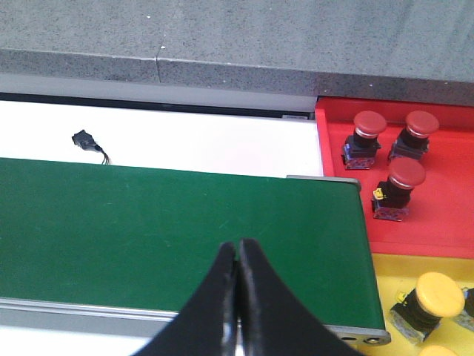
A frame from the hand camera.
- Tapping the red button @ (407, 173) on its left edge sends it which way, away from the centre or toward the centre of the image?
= away from the centre
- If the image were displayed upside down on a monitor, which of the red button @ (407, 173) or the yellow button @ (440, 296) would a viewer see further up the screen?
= the yellow button
